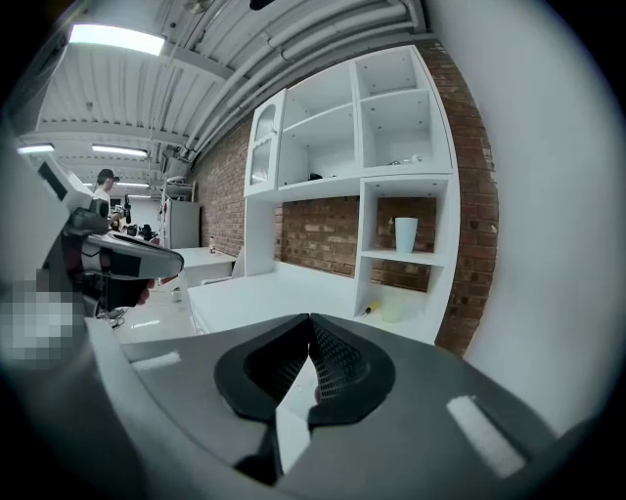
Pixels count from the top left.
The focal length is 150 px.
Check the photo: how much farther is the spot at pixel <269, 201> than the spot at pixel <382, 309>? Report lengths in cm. About 52.3 centimeters
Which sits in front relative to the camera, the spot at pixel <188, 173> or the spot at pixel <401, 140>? The spot at pixel <401, 140>
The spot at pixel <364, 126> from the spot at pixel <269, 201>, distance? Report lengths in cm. About 75.2 centimeters
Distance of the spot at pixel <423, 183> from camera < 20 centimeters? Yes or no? No
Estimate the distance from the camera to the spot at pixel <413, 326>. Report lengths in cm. About 41.5 centimeters
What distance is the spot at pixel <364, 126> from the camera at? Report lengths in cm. About 44.8 centimeters
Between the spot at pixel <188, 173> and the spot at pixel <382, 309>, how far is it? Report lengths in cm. About 500.1 centimeters
